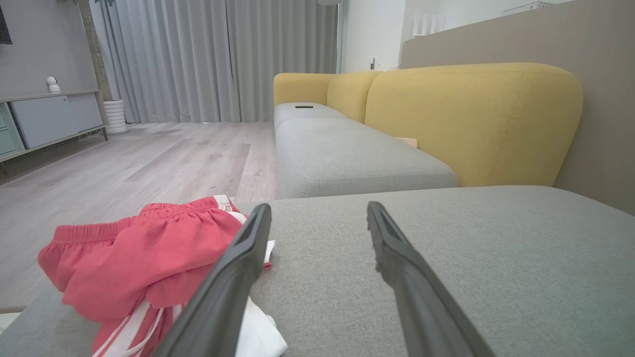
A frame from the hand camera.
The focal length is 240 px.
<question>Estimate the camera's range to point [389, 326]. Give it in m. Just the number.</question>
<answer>0.237</answer>
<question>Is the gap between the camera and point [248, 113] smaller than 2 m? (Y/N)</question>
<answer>N</answer>
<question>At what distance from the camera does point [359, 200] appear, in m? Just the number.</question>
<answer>0.499</answer>
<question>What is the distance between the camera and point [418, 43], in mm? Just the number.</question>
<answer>1606</answer>
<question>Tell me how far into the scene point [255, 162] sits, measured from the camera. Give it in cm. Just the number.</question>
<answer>191.0</answer>
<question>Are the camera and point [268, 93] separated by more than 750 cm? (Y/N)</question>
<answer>N</answer>
